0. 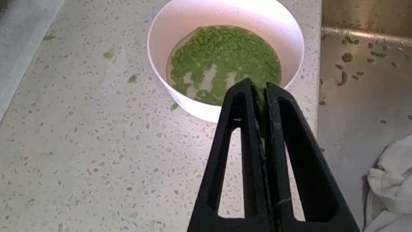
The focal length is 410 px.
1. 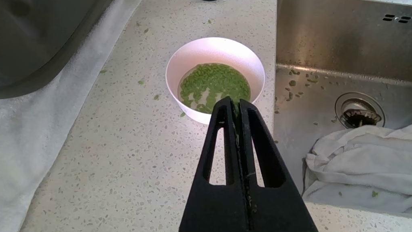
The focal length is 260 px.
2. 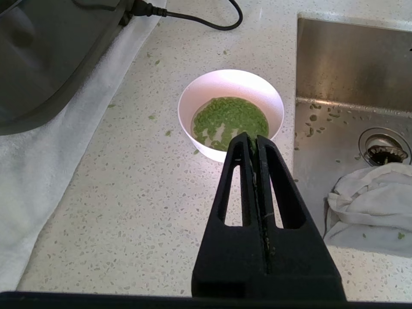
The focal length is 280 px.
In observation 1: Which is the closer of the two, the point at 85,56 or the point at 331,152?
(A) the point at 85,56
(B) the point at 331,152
(A) the point at 85,56
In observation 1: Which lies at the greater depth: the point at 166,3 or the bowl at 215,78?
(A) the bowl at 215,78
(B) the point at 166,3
(B) the point at 166,3
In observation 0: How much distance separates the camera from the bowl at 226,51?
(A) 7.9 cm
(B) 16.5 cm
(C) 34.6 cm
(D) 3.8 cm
(C) 34.6 cm
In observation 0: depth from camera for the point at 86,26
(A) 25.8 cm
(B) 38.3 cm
(B) 38.3 cm
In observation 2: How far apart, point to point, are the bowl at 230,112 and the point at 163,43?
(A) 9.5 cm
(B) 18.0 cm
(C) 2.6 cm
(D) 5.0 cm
(B) 18.0 cm
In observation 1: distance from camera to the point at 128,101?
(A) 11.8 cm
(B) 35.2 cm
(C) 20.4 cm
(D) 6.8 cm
(B) 35.2 cm
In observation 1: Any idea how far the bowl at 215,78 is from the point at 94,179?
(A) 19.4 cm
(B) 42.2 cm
(A) 19.4 cm
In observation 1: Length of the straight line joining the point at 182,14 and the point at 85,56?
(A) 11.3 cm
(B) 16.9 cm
(B) 16.9 cm
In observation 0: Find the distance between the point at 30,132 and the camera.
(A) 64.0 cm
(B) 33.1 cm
(B) 33.1 cm
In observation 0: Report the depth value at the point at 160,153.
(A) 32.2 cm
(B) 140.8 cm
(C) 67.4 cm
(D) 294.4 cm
(A) 32.2 cm
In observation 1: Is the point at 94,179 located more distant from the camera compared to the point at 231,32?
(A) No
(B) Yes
(A) No
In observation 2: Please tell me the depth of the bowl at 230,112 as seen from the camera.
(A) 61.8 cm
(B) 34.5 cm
(B) 34.5 cm
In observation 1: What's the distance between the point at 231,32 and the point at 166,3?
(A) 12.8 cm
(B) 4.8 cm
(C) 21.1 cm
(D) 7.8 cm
(A) 12.8 cm
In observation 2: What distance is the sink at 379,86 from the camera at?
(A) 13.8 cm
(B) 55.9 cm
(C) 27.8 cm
(B) 55.9 cm
